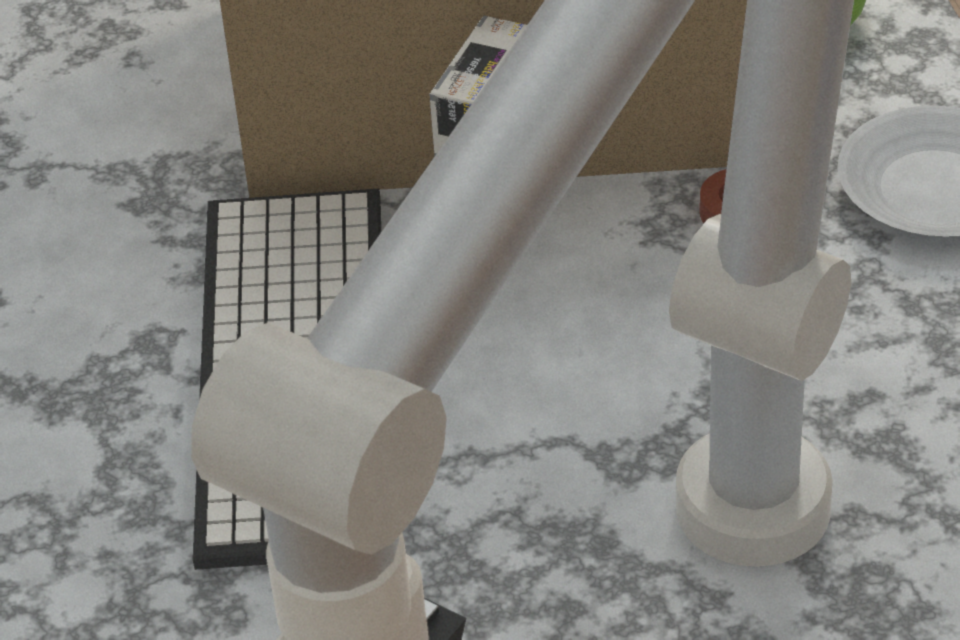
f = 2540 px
Prompt: In this image, is pixel (731, 495) over 0.9 m away from the camera?
Response: yes

Prompt: Is pixel (863, 82) farther from the camera than pixel (147, 466), or is it the other way around?
Response: pixel (863, 82)

Prompt: Where along the depth axis is pixel (307, 32), counting from the camera? A rough figure will do.
Response: ~1.8 m

Prompt: Depth to pixel (281, 98), please. A rough figure will do.
Response: ~1.9 m

Prompt: Pixel (208, 191) — depth? A rough figure will do.
Response: ~1.9 m

Prompt: What's the depth to pixel (598, 638)? A rough figure will do.
Response: ~1.6 m

Prompt: From pixel (281, 98), how far is pixel (147, 466)? A rough figure will do.
Response: ~0.3 m

